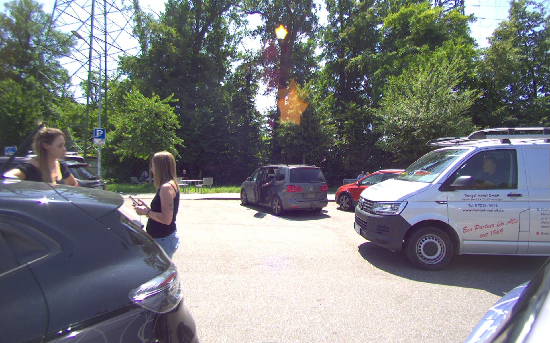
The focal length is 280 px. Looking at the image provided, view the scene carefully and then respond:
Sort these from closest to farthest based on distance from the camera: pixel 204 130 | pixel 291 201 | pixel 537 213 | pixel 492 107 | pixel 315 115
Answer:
pixel 537 213 < pixel 291 201 < pixel 315 115 < pixel 492 107 < pixel 204 130

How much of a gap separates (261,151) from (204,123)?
5983 mm

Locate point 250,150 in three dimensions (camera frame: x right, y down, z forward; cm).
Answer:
(-199, -163, 2730)

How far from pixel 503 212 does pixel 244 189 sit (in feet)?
28.5

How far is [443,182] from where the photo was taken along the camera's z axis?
4275 millimetres

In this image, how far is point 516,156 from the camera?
4.29 m

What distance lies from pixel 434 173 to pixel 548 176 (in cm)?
145

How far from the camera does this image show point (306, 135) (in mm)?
17687

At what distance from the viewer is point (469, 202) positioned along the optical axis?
4.17 metres

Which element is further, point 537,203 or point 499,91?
point 499,91

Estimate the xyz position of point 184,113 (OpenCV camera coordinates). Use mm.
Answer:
(-8267, -4999, 26901)

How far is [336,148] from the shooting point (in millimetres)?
25684

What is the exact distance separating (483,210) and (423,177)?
90 cm

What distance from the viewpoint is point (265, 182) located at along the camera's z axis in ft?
33.8

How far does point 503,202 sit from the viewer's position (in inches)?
163

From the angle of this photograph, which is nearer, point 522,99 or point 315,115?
point 315,115

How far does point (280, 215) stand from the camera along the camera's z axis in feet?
29.7

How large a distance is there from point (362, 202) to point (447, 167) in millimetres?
1472

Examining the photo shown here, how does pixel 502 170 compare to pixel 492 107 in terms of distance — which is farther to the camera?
pixel 492 107

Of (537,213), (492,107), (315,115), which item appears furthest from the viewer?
(492,107)

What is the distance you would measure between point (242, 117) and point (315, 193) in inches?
712

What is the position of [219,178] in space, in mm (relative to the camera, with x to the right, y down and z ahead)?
(-5166, 980, 28574)

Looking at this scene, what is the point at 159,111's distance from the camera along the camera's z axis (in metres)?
17.9
